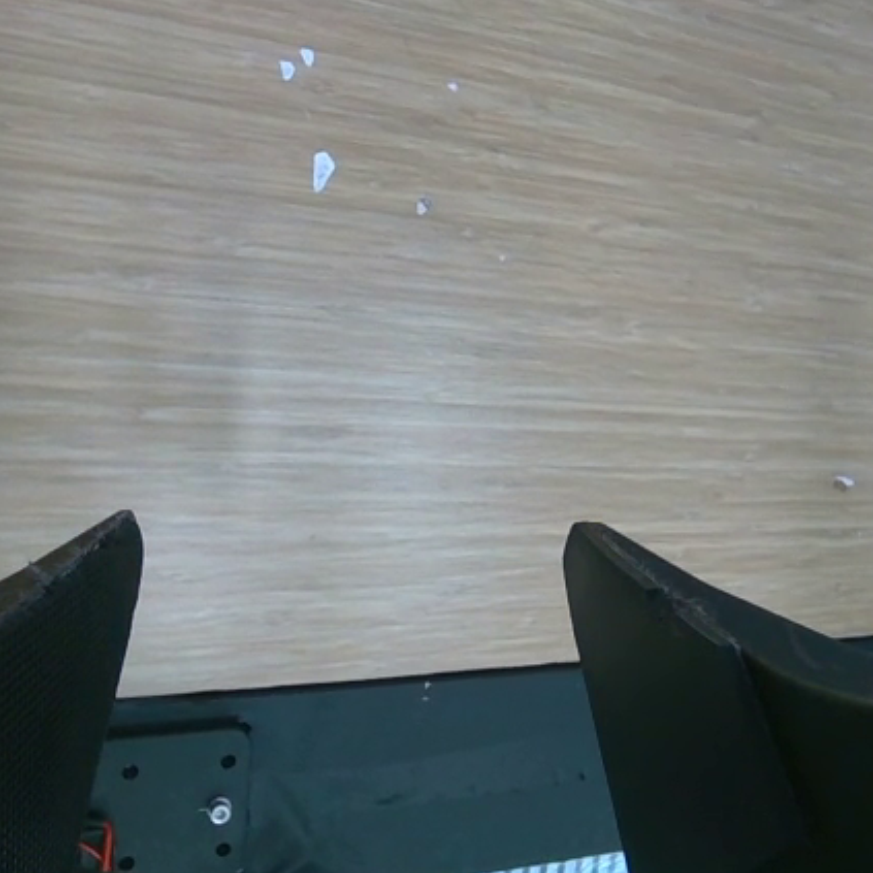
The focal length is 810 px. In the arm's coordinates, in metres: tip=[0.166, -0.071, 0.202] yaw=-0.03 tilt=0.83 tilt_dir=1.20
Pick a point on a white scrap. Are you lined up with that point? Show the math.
White scrap: pixel (322, 166)
Spot straight below the gripper: (201, 424)
Offset right in the image ≈ 0.052 m
Offset up in the image ≈ 0.107 m
Image right, in the arm's axes = (cos(yaw), sin(yaw)) = (cos(-0.03), sin(-0.03)) = (1.000, -0.030)
Image up, in the arm's axes = (-sin(yaw), cos(yaw)) = (0.030, 1.000)
Move = offset right × image right + offset up × image up = 0.052 × (1.000, -0.030) + 0.107 × (0.030, 1.000) = (0.055, 0.105) m
Target = tip + move = (0.166, -0.071) + (0.055, 0.105) = (0.221, 0.034) m
Length of the move = √(0.055² + 0.105²) = 0.119 m
Lined up (within 0.02 m)? 0.119 ≥ 0.02, so no
